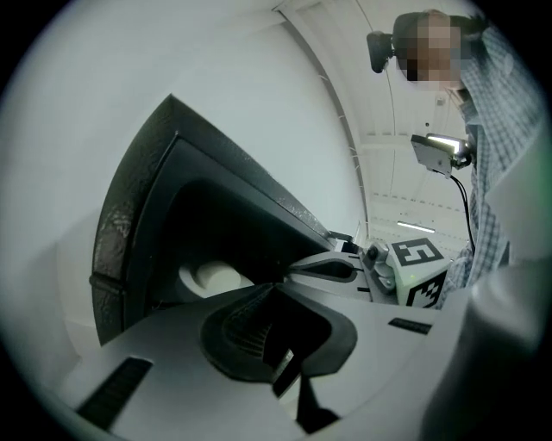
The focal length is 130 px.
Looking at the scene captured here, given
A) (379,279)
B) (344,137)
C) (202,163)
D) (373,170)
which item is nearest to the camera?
(202,163)

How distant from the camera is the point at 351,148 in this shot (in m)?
1.610

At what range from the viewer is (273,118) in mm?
621

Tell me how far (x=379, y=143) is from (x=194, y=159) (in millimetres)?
2176

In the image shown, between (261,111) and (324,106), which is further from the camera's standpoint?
(324,106)

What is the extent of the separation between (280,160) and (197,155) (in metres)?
0.738

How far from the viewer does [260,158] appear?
624 mm

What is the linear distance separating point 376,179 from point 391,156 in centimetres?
69.8

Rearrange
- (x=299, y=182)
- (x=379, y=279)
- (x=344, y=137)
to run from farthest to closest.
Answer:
1. (x=344, y=137)
2. (x=299, y=182)
3. (x=379, y=279)

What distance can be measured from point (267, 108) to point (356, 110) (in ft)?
4.474

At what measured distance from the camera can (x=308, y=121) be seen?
850 mm

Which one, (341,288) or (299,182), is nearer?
(341,288)

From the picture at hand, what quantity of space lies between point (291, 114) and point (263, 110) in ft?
0.813

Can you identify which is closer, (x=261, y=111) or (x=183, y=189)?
(x=183, y=189)

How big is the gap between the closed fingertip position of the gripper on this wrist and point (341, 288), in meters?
0.069

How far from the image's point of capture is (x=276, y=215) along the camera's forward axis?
0.399 ft

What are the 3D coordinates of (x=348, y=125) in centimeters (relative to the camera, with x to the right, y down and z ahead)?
(90.3, -120.6, 131.2)

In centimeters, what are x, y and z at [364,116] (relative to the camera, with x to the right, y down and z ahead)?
(108.5, -128.5, 117.3)

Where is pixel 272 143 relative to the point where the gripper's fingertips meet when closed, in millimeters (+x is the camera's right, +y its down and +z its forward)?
(-33, -476, 543)

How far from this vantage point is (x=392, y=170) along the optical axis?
1719 millimetres

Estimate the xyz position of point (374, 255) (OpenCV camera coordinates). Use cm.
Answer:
(12.7, 4.6, 14.2)

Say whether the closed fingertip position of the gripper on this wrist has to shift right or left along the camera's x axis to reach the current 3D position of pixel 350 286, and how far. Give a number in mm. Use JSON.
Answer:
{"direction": "right", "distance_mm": 76}

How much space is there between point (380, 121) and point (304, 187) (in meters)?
1.486

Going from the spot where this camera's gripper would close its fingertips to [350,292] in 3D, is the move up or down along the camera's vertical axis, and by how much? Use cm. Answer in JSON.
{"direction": "down", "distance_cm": 2.5}

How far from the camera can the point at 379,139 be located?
1.327m

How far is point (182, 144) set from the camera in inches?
2.17

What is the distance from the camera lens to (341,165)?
1.442 m
